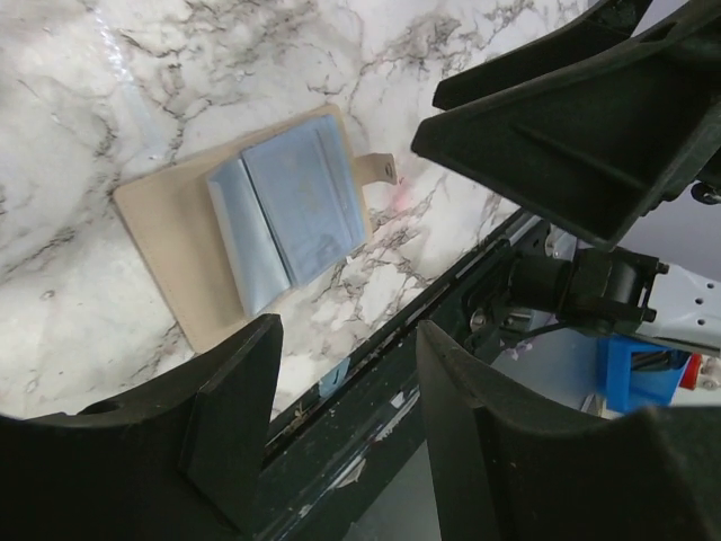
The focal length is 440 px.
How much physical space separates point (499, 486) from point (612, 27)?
22.9cm

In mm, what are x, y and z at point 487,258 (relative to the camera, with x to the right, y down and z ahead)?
(135, -19, 483)

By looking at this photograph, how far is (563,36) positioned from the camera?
0.695 ft

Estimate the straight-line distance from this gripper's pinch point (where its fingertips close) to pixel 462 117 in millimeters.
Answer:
86

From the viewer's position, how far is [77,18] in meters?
0.196

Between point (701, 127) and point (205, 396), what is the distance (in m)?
0.152

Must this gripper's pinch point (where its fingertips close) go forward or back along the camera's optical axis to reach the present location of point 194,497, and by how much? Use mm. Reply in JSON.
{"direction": "back", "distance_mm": 69}

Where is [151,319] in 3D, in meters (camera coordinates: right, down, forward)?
(-0.116, 0.024, 0.241)

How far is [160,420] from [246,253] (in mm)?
202

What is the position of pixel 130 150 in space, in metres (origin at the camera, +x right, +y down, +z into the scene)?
(-0.117, -0.063, 0.219)

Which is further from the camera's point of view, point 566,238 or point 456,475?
point 566,238

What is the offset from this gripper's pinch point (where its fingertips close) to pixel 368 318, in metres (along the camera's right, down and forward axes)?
(0.011, 0.016, 0.218)

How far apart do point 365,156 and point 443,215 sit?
0.122 meters

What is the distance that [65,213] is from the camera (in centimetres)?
20.5

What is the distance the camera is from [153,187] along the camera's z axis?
227mm

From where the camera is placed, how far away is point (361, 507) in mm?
397

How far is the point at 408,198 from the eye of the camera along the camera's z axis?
0.377 m

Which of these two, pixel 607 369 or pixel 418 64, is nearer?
pixel 418 64

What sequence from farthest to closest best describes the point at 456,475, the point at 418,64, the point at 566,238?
the point at 566,238 > the point at 418,64 > the point at 456,475

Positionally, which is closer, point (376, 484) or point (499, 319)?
point (376, 484)

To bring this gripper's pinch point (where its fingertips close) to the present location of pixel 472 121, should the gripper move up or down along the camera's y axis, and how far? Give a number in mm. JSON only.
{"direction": "up", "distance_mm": 73}

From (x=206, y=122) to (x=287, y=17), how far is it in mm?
87

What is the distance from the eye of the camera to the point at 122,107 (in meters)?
0.214

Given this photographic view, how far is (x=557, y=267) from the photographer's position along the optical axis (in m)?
0.478

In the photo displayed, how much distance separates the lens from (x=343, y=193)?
31.0 cm

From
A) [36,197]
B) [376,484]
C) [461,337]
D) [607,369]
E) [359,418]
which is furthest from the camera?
[607,369]

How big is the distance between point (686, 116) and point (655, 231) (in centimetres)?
65.2
